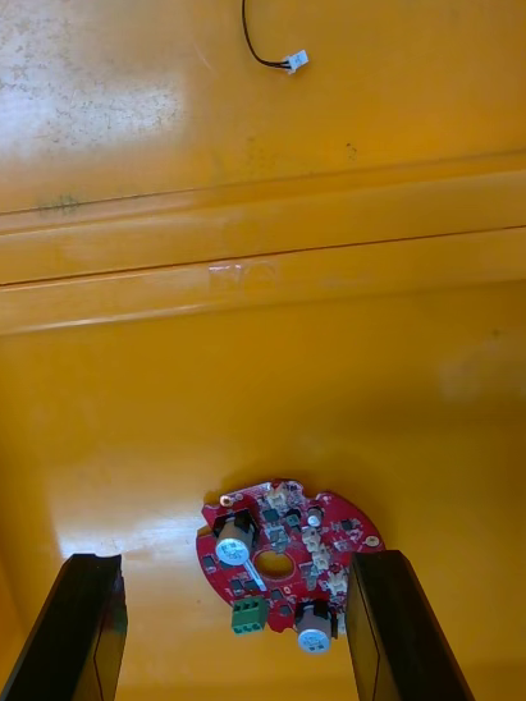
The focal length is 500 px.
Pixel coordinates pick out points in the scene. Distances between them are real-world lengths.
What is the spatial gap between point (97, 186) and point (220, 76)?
0.064m

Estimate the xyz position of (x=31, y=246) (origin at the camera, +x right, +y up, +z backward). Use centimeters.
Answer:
(-6.7, 3.0, -14.1)

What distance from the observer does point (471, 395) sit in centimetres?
23.0

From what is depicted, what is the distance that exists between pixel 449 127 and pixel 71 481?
229 millimetres

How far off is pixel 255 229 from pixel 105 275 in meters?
0.046

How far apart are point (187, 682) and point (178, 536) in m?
0.100

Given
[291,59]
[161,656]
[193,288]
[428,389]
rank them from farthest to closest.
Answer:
[161,656] → [428,389] → [291,59] → [193,288]

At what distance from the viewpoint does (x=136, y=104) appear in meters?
0.187

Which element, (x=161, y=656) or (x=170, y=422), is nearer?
(x=170, y=422)

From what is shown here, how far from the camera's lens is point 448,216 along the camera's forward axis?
0.140 metres

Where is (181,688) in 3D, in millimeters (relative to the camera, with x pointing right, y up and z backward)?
(-47, -193, -289)

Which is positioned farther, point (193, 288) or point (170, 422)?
point (170, 422)

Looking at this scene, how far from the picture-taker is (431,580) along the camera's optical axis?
0.866 feet

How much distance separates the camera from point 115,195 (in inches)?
7.81

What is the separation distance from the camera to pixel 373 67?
0.185m

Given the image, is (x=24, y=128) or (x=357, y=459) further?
(x=357, y=459)

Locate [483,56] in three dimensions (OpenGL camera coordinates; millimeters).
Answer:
(82, 109, -184)

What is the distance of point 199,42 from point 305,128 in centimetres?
5.0

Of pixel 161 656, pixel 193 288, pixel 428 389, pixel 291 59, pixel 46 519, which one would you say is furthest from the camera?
pixel 161 656

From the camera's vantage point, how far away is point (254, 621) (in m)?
0.249

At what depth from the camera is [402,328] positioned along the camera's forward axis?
0.219 metres

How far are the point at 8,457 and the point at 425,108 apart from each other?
0.240 m

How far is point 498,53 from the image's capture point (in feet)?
0.603
